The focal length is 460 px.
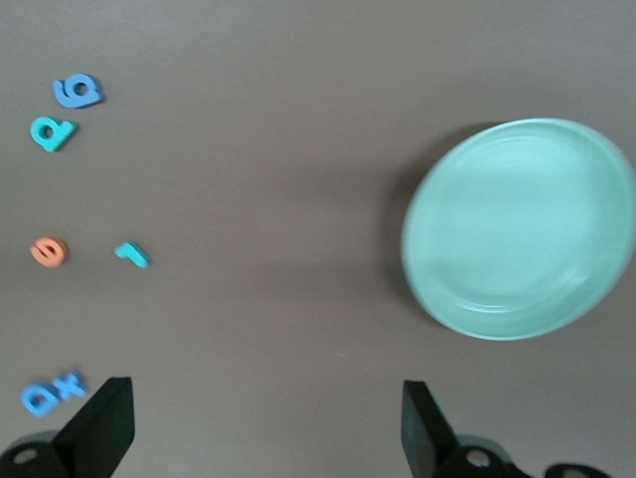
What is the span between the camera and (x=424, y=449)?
0.399 ft

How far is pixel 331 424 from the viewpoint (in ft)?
1.561

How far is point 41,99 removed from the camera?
0.355 m

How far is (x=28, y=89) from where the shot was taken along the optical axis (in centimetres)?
35.1

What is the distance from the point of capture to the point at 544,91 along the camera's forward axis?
14.80 inches

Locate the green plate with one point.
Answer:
(520,228)

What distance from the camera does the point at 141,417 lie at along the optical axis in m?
0.461

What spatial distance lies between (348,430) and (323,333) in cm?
11.8

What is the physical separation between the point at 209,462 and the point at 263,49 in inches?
16.23

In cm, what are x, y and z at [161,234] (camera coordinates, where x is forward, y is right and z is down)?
(39.8, -13.8, -0.4)

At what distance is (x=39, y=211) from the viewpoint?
0.385 metres

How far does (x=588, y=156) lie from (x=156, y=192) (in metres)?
0.363

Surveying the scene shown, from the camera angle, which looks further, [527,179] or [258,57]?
[527,179]

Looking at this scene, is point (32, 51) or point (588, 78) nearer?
point (32, 51)

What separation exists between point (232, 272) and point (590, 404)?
0.391m

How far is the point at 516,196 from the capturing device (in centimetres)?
39.9

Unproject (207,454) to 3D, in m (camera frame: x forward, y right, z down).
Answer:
(0.480, -0.116, 0.226)

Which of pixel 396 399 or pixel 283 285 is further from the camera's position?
pixel 396 399
